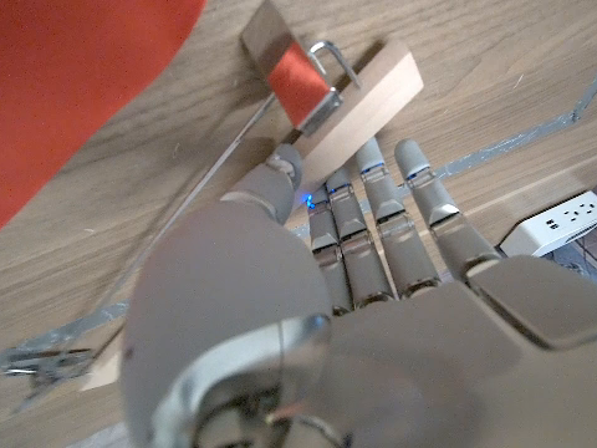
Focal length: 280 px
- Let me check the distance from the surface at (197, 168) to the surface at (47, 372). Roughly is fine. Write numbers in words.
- Nineteen centimetres
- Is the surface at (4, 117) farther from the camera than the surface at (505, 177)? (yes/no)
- No
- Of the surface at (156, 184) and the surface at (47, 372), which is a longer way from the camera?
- The surface at (47, 372)
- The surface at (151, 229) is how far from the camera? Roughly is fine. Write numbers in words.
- Fifteen centimetres
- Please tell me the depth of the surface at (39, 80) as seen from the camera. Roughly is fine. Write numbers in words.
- Ten centimetres
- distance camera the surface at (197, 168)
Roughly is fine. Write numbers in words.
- Fourteen centimetres
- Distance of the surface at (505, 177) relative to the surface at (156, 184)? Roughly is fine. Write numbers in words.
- Twenty-seven centimetres
